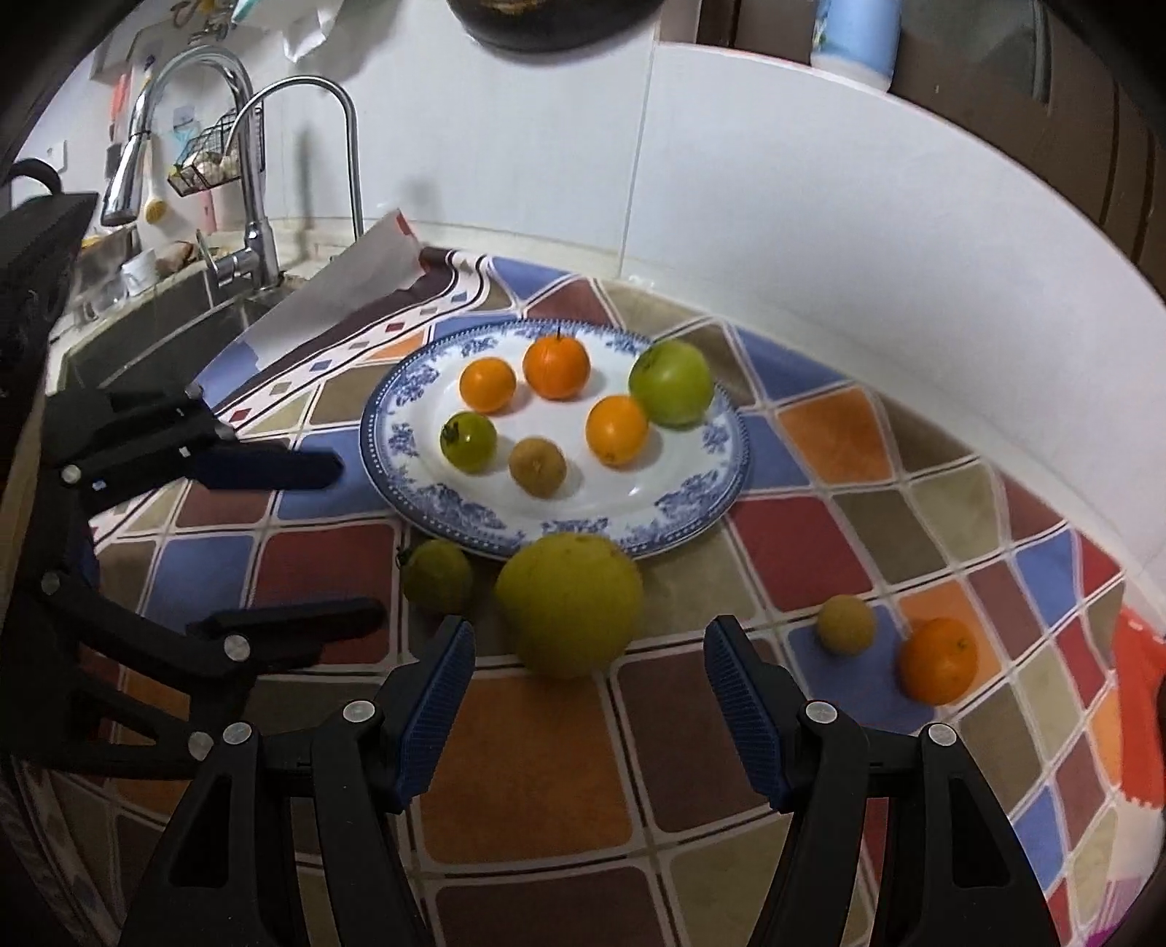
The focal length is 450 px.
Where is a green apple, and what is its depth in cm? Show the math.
Location: (671, 383)
Edges: (648, 348), (700, 422)
Span in pixels = sqrt((700 - 648)**2 + (422 - 348)**2) = 90 px
Actual span ~ 5.1 cm
Distance from the camera = focal length * actual span / span in pixels = 450 * 5.1 / 90 = 25.5 cm
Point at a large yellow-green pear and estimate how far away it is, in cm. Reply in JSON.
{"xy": [570, 603], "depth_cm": 13.2}
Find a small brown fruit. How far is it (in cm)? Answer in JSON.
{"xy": [846, 625], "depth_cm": 16.0}
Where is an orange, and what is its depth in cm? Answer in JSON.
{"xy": [937, 660], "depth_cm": 14.1}
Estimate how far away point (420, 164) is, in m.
0.337
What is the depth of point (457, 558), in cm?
16.2
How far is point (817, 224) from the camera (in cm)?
22.8
